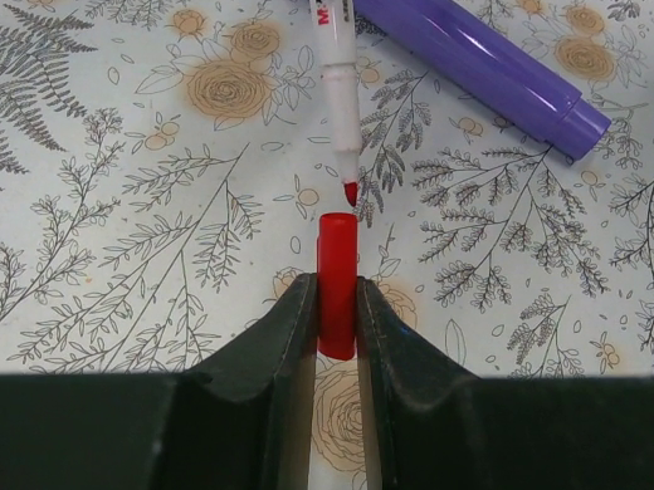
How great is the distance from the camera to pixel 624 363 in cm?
20.5

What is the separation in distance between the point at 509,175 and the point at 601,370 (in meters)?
0.101

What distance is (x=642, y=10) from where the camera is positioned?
33.1 cm

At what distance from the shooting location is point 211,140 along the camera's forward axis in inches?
9.33

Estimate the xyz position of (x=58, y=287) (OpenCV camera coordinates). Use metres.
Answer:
(-0.105, 0.016, 0.195)

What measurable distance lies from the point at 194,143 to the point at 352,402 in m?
0.138

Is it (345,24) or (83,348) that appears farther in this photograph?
(83,348)

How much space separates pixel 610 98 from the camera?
11.15 inches

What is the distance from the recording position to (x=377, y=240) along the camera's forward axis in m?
0.220

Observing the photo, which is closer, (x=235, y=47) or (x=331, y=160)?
(x=331, y=160)

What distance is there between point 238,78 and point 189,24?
4.9cm

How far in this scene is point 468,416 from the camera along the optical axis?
0.106 ft

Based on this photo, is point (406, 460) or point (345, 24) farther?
point (345, 24)

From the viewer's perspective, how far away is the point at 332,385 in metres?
0.189

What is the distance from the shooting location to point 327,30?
0.113 metres

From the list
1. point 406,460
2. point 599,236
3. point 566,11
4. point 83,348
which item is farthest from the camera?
point 566,11

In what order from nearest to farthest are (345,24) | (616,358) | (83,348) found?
(345,24), (83,348), (616,358)

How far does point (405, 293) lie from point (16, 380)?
0.184 m

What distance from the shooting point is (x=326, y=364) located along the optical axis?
0.192m

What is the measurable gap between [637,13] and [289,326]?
36.4 centimetres

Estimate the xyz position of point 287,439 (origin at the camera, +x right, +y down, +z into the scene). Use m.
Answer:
(-0.006, 0.029, 0.074)

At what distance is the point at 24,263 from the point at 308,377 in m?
0.145

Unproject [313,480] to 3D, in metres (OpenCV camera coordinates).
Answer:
(-0.004, 0.081, 0.173)
